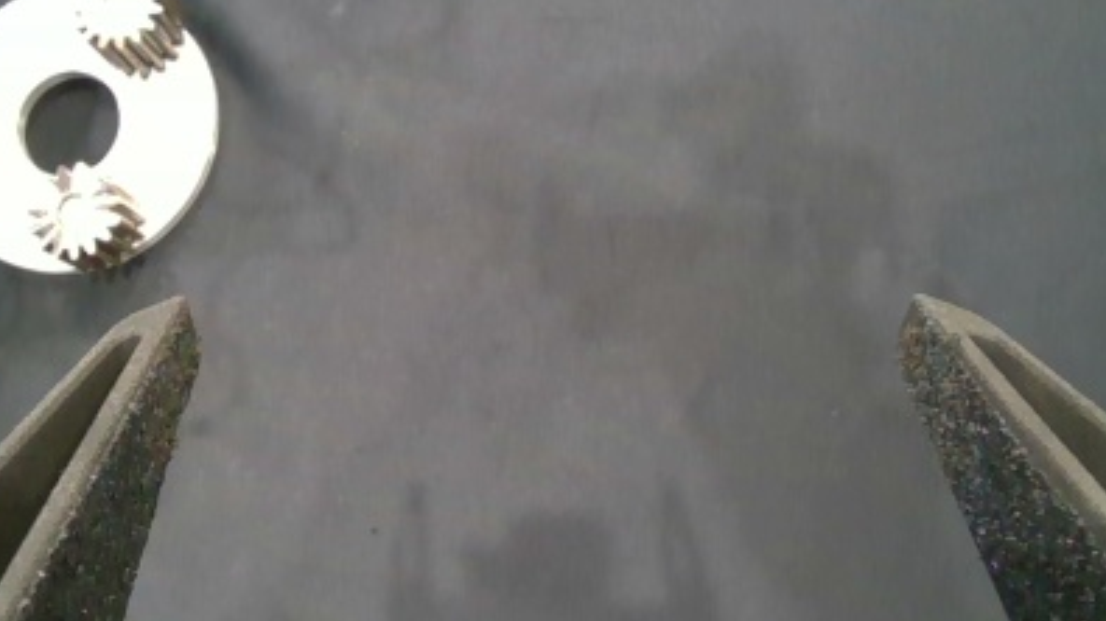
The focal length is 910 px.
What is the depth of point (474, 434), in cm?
38.6
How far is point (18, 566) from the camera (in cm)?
7.9
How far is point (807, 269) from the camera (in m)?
0.382
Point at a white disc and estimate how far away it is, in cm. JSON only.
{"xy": [23, 48], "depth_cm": 41.7}
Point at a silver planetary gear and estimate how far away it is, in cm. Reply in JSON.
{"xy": [88, 225], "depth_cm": 39.2}
